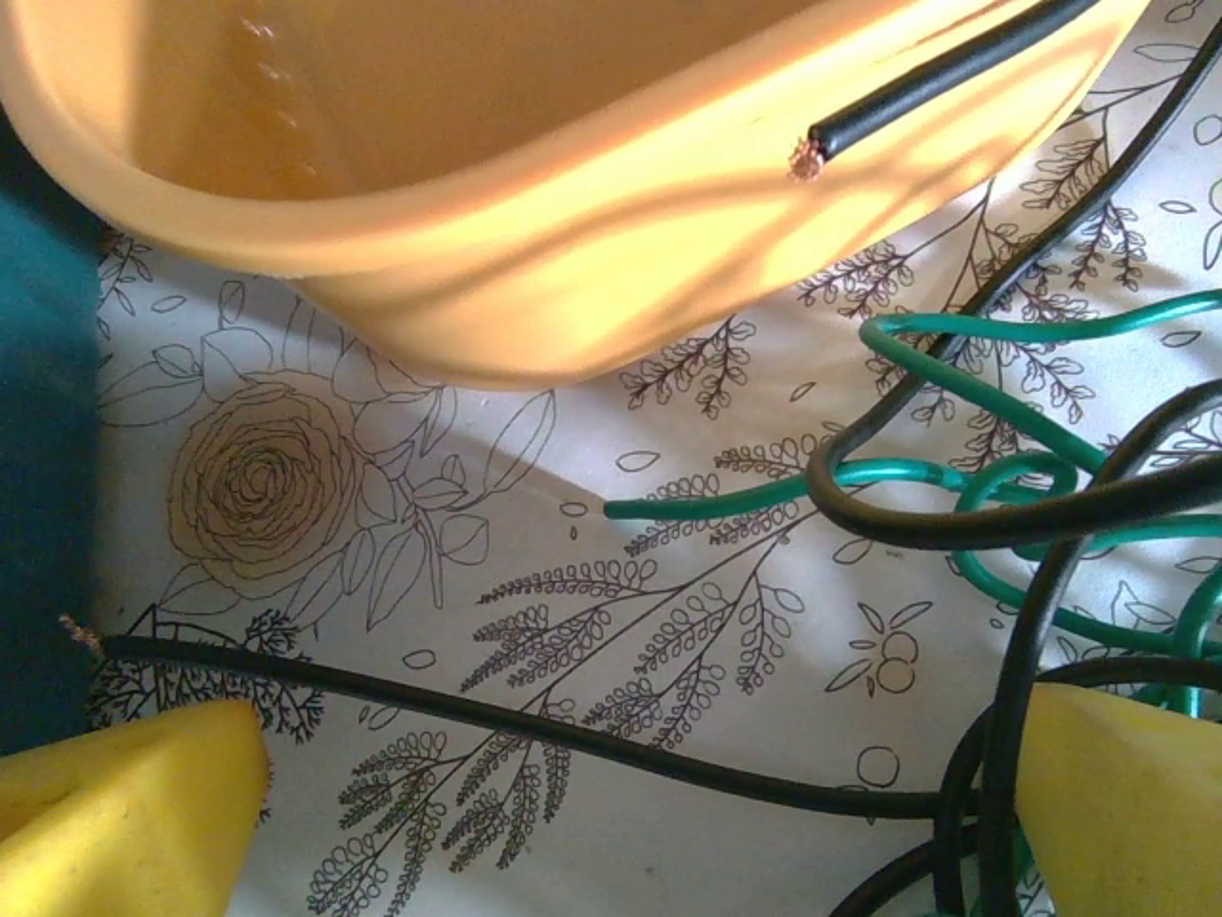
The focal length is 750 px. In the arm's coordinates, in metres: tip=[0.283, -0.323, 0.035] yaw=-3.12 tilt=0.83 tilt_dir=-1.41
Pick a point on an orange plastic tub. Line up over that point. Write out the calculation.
Orange plastic tub: pixel (520, 190)
Spot straight below the gripper: (649, 733)
Error right in the image ≈ -0.001 m
Error up in the image ≈ 0.043 m
Image right, in the arm's axes = (cos(yaw), sin(yaw)) = (cos(-3.12), sin(-3.12)) = (-1.000, -0.022)
Image up, in the arm's axes = (-sin(yaw), cos(yaw)) = (0.022, -1.000)
Move = error right × image right + error up × image up = -0.001 × (-1.000, -0.022) + 0.043 × (0.022, -1.000) = (0.002, -0.043) m
New position = tip + move = (0.283, -0.323) + (0.002, -0.043) = (0.285, -0.366) m
Length of the move = √(0.002² + (-0.043)²) = 0.043 m
Lined up already (within 0.02 m)? 0.043 ≥ 0.02, so no
